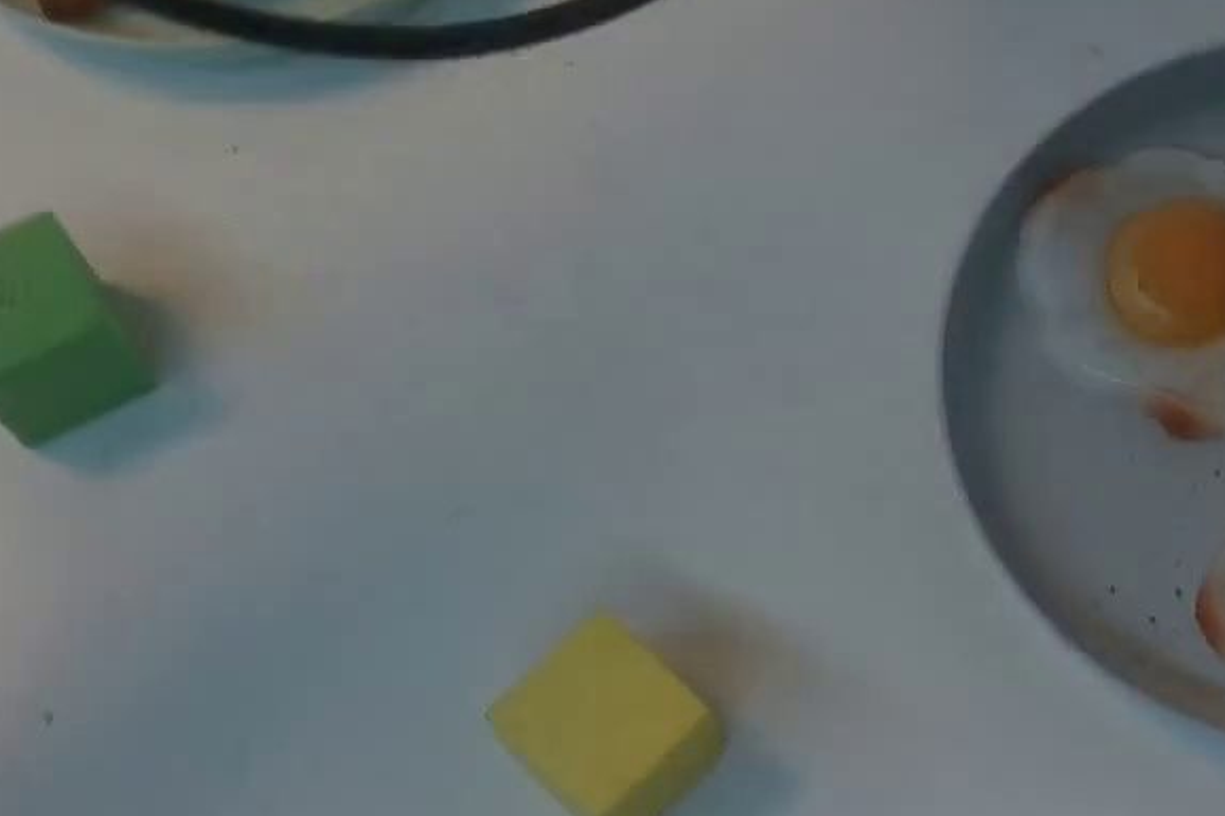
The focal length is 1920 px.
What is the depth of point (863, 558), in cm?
45.4
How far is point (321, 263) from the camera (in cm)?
48.3
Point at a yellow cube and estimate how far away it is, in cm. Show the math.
Location: (607, 730)
Opposite edges: (541, 659), (682, 799)
Size in the image = √((682 − 541)² + (799 − 659)²) = 199 px
True size ≈ 4.4 cm
Distance from the camera = focal length × true size ÷ size in the image = 1920 × 4.4 ÷ 199 = 42.5 cm
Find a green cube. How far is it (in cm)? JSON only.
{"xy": [32, 331], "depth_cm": 43.2}
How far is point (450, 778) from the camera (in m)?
0.436
